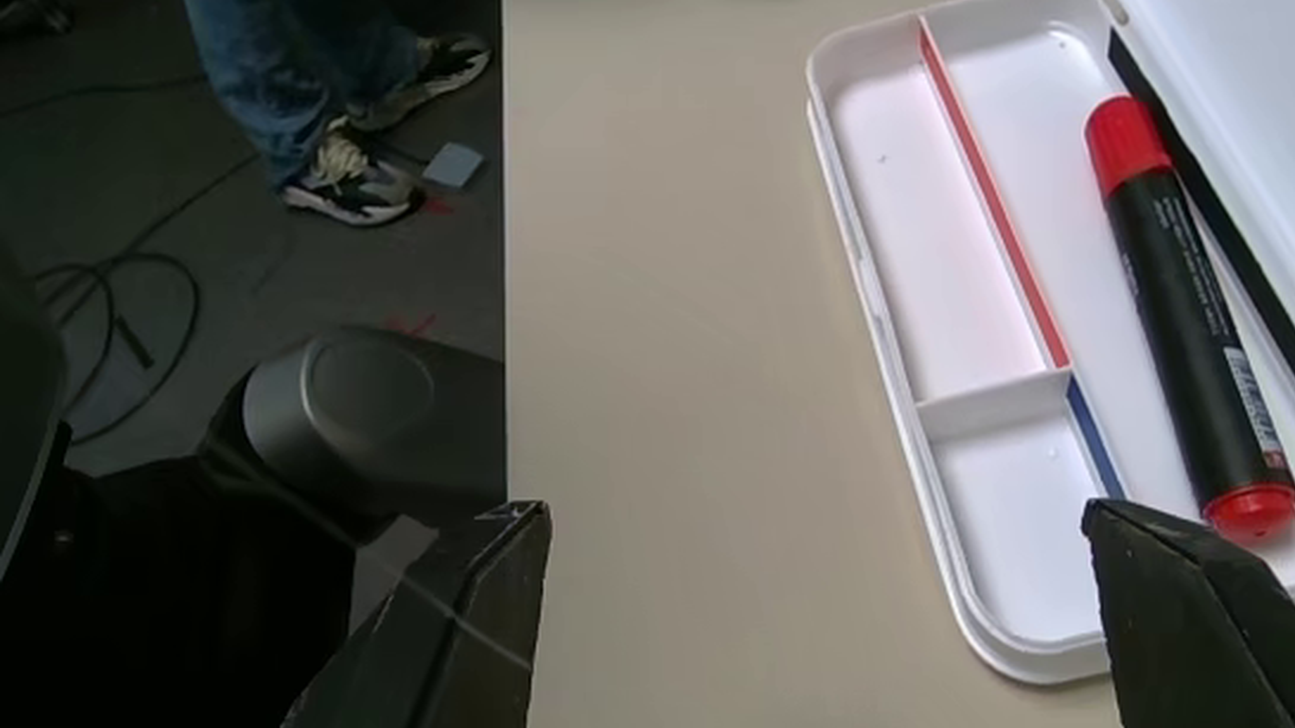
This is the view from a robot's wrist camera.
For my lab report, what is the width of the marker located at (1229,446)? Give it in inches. About 0.7 in, judging by the image.
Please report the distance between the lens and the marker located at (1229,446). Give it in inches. About 7.2 in.
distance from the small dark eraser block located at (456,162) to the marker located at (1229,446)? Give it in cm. It's about 142.9 cm.
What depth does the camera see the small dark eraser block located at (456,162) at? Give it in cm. The small dark eraser block located at (456,162) sits about 141.8 cm away.
